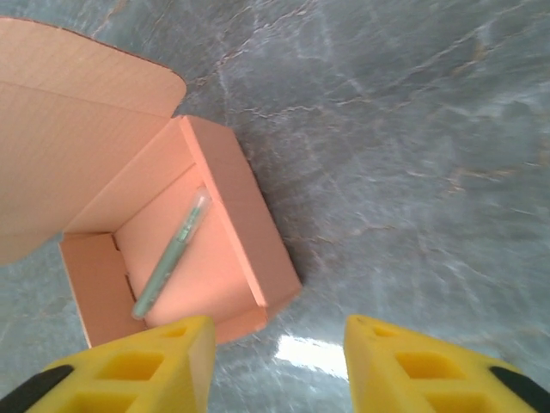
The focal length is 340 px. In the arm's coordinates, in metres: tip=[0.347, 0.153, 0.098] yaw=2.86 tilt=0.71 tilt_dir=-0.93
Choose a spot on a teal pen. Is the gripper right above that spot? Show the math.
Teal pen: pixel (174, 249)
Spot straight below the gripper: (376, 269)
Gap right in the image ≈ -0.132 m
Gap up in the image ≈ -0.002 m
Image right, in the arm's axes = (cos(yaw), sin(yaw)) = (cos(2.86), sin(2.86)) = (-0.961, 0.278)
Image up, in the arm's axes = (-sin(yaw), cos(yaw)) = (-0.278, -0.961)
Move = gap right × image right + gap up × image up = -0.132 × (-0.961, 0.278) + (-0.002) × (-0.278, -0.961) = (0.127, -0.035) m
Target = tip + move = (0.347, 0.153) + (0.127, -0.035) = (0.474, 0.118) m
Distance to move = √(0.127² + (-0.035)²) = 0.132 m
Lined up (within 0.02 m)? 0.132 ≥ 0.02, so no
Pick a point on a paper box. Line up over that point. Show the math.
Paper box: pixel (100, 168)
Spot straight below the gripper: (376, 269)
Gap right in the image ≈ -0.135 m
Gap up in the image ≈ 0.050 m
Image right, in the arm's axes = (cos(yaw), sin(yaw)) = (cos(2.86), sin(2.86)) = (-0.961, 0.278)
Image up, in the arm's axes = (-sin(yaw), cos(yaw)) = (-0.278, -0.961)
Move = gap right × image right + gap up × image up = -0.135 × (-0.961, 0.278) + 0.050 × (-0.278, -0.961) = (0.116, -0.086) m
Target = tip + move = (0.347, 0.153) + (0.116, -0.086) = (0.463, 0.067) m
Distance to move = √(0.116² + (-0.086)²) = 0.144 m
Lined up before the move (within 0.02 m)? 0.144 ≥ 0.02, so no
